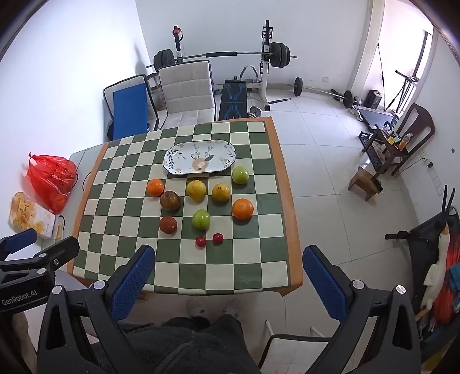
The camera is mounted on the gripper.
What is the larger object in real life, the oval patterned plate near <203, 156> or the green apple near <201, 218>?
the oval patterned plate
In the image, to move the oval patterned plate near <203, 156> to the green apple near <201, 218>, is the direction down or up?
down
